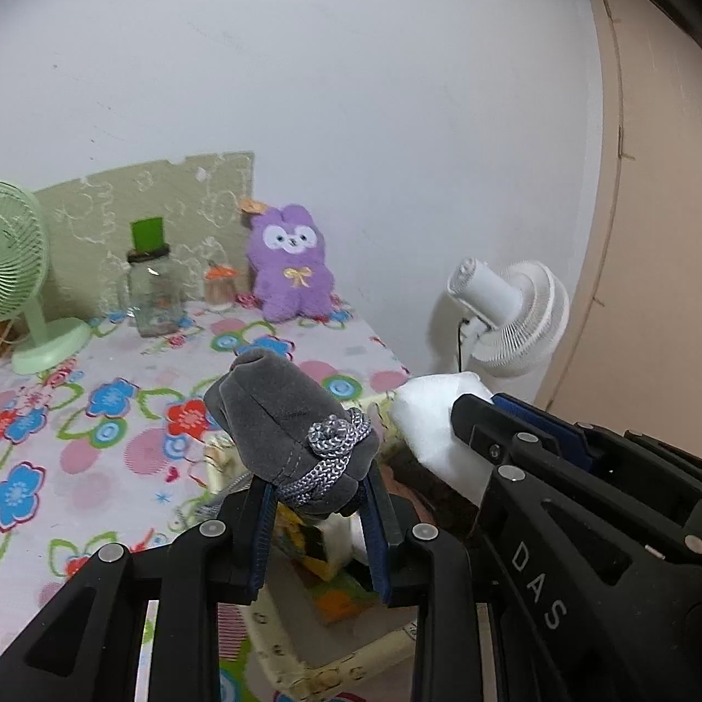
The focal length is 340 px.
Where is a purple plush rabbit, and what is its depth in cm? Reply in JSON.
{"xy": [285, 248], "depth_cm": 53.0}
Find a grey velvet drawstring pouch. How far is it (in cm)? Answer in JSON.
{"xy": [294, 436], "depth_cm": 9.1}
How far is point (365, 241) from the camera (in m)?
0.674
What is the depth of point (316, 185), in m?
0.577
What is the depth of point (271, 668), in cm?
9.8
